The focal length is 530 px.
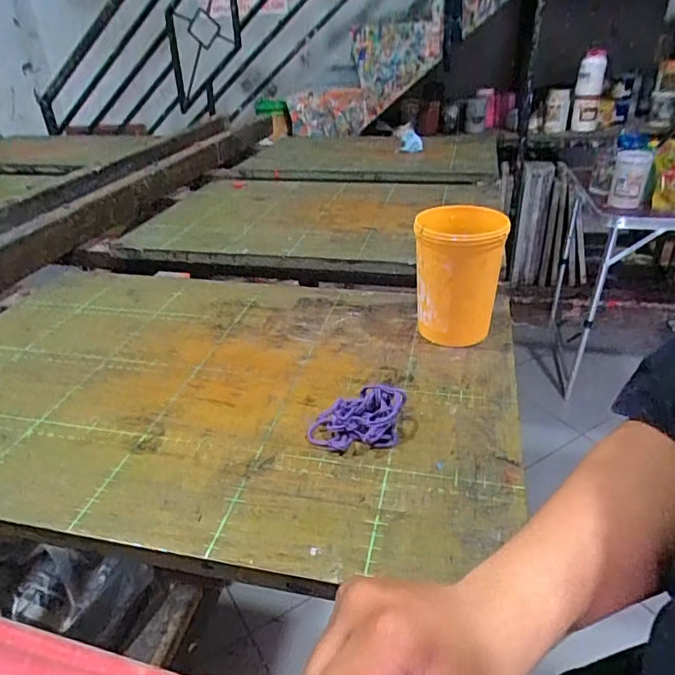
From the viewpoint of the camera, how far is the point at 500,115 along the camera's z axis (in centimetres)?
258.3

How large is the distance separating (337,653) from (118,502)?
0.240 m

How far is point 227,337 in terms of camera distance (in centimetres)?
58.6

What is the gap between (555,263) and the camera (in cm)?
259.7

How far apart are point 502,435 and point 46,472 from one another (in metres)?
0.364

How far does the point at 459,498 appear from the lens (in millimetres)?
377

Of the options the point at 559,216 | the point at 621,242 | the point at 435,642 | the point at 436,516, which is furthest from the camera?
the point at 559,216

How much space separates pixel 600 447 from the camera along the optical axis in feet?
1.071

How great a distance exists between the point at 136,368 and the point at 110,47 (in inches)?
90.61

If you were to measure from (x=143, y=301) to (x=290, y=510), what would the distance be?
1.346 feet

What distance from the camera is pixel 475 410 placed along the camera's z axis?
1.520 ft

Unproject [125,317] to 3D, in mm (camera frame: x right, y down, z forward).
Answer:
(-257, -25, 645)

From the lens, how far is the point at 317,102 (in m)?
2.615

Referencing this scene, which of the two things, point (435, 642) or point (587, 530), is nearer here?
point (435, 642)

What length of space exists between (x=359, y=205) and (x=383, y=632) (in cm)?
88.3

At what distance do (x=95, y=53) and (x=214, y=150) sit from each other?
1.476 metres

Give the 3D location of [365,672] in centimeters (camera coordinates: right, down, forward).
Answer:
(1.0, 12.3, 19.6)

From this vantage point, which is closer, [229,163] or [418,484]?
[418,484]

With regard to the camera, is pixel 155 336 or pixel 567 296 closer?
pixel 155 336

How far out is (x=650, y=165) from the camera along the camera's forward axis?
1.723 m

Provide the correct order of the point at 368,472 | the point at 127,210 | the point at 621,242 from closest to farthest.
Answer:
the point at 368,472 → the point at 127,210 → the point at 621,242

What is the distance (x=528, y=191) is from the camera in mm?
2523

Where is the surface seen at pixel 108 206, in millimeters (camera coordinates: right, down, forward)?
(-440, -252, 1023)
